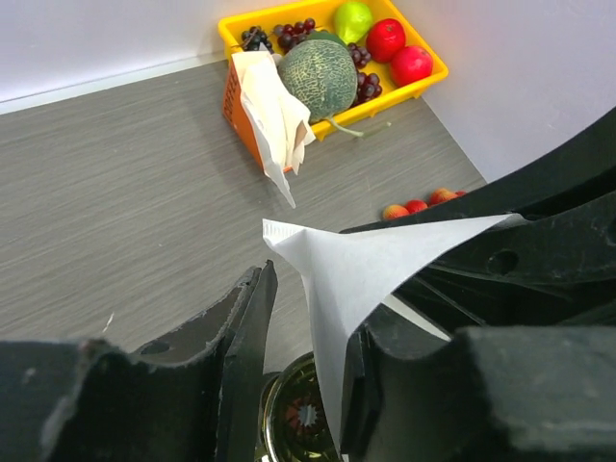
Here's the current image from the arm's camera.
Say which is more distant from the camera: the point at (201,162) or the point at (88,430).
It would be the point at (201,162).
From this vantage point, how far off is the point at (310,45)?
The point at (310,45) sits about 0.520 metres away.
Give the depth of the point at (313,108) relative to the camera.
The depth is 0.538 metres.
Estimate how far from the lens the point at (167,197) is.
Depth: 0.529 metres.
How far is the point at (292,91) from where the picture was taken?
Maybe 0.530 metres.
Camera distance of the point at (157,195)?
Looks like 0.526 metres.
